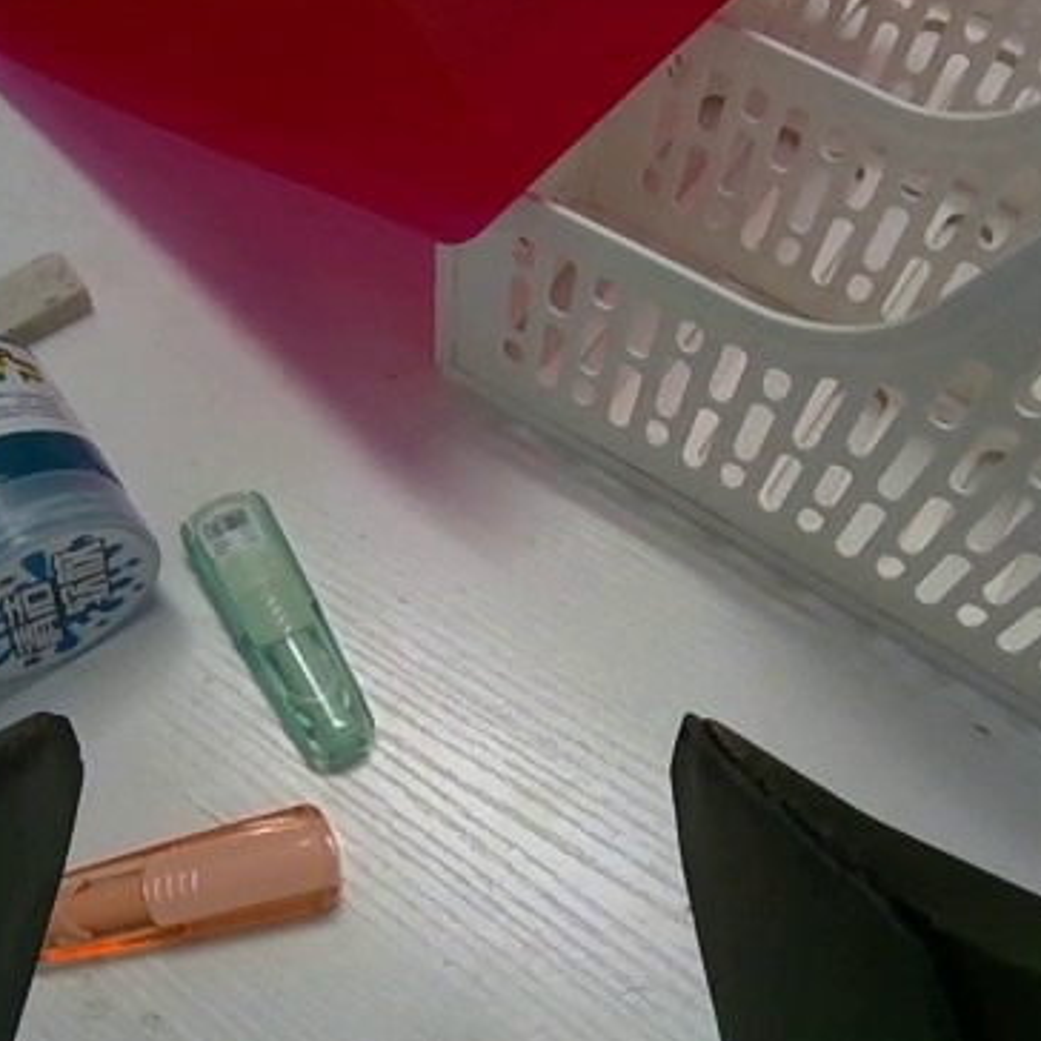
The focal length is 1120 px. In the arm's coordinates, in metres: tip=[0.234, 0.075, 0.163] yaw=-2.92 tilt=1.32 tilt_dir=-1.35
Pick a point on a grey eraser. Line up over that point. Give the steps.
Grey eraser: at (41, 295)
Going straight down, the gripper lands at: (400, 935)
Offset right in the image ≈ -0.118 m
Offset up in the image ≈ 0.196 m
Image right, in the arm's axes = (cos(yaw), sin(yaw)) = (cos(-2.92), sin(-2.92)) = (-0.976, -0.220)
Image up, in the arm's axes = (-sin(yaw), cos(yaw)) = (0.220, -0.976)
Move = offset right × image right + offset up × image up = -0.118 × (-0.976, -0.220) + 0.196 × (0.220, -0.976) = (0.158, -0.165) m
New position = tip + move = (0.234, 0.075) + (0.158, -0.165) = (0.392, -0.090) m
Length of the move = √(0.158² + (-0.165)²) = 0.228 m
Lined up before moving (within 0.02 m)? 0.228 ≥ 0.02, so no
